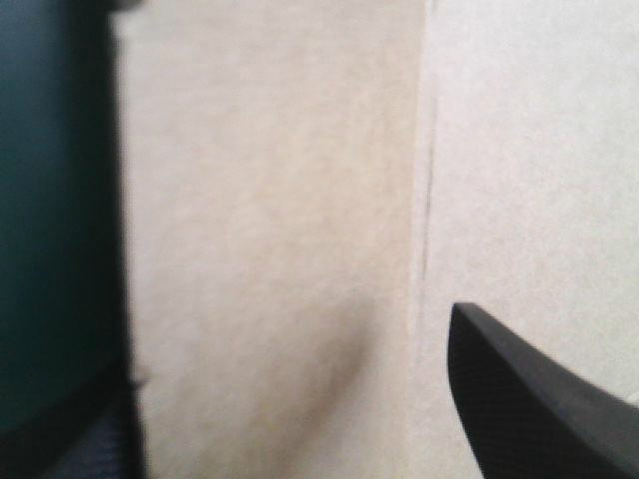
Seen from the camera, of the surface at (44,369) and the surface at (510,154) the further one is the surface at (510,154).
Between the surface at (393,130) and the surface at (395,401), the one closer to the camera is the surface at (393,130).
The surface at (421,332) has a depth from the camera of 18.1 cm.
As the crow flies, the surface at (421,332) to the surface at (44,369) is 12.1 cm.
